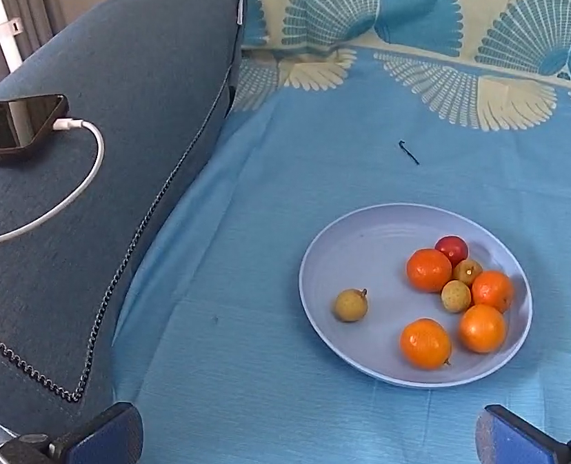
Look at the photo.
From the lens, point (532, 69) is about 67.2 centimeters away.
The straight-line distance between point (136, 96) and point (10, 143) is 15.1 centimeters.
The vector from point (185, 287) to point (532, 69) has a length of 58.3 centimeters.
The difference in camera distance, point (355, 320) minus point (10, 143), is 7.0 centimeters.
The additional distance from the camera to point (337, 192), beyond point (185, 287), is 8.3 centimeters.
For point (321, 87) versus point (136, 96), the deeper object is point (321, 87).
distance from point (355, 320) to point (337, 192) is roughly 16.9 centimeters
